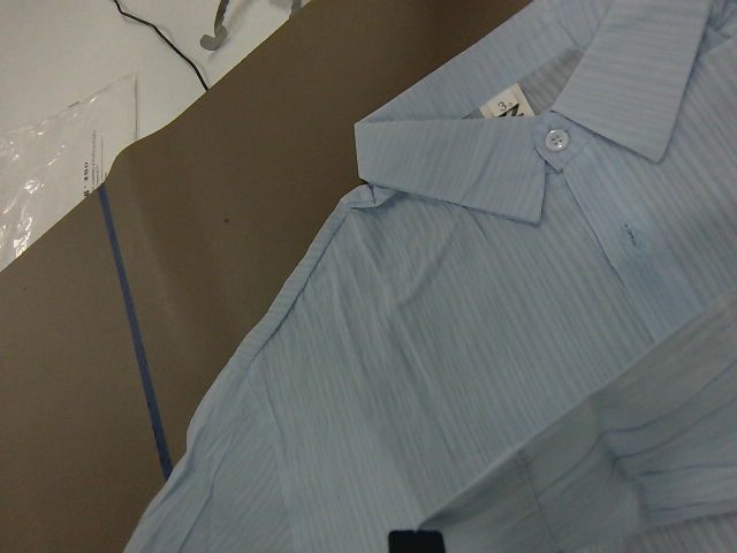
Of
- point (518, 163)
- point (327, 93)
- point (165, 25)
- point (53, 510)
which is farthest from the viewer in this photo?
point (165, 25)

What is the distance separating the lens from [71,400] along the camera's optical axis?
0.466m

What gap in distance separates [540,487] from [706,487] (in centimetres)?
8.8

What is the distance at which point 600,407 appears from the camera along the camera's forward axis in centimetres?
22.4

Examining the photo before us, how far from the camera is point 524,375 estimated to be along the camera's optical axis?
11.27 inches

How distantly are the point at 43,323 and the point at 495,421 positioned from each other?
1.431 feet

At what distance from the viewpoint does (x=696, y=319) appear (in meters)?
0.232

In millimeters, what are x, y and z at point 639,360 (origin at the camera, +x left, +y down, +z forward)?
(-116, 37, 229)

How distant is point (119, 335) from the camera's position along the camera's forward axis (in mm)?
449

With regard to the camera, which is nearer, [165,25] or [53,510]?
[53,510]

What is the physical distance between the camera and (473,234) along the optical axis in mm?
313

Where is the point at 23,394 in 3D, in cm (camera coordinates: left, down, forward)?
(32.7, 11.3, 50.1)

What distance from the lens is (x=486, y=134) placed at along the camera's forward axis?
318 millimetres

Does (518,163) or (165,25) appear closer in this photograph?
(518,163)

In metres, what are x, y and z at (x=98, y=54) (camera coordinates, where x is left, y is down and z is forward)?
(0.365, -0.296, 0.714)

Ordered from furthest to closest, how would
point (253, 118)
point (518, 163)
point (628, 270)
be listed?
point (253, 118), point (518, 163), point (628, 270)

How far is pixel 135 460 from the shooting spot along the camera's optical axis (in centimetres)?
41.7

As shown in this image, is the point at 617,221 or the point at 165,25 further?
the point at 165,25

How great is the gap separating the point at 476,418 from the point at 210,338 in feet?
0.688

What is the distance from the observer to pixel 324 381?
347 millimetres

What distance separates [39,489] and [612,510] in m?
0.469

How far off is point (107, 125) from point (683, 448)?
0.699m

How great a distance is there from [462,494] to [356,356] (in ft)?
0.503
